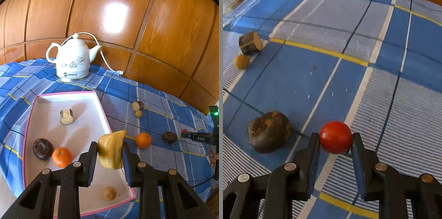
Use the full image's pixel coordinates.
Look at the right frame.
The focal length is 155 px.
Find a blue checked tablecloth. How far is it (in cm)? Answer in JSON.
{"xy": [414, 71], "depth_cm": 17.7}
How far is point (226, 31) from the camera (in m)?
0.261
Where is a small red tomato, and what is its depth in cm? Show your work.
Pixel: (336, 137)
Edges: (335, 120), (335, 154)
Span in pixels = 154 − 120 = 34 px
Actual span ≈ 2.5 cm
Depth = focal length × actual span / span in pixels = 155 × 2.5 / 34 = 11.4 cm
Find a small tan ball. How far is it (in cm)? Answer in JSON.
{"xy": [241, 61], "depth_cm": 19.4}
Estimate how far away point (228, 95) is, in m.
0.185
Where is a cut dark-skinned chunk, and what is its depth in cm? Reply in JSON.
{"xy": [250, 43], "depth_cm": 19.2}
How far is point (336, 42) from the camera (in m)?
0.208
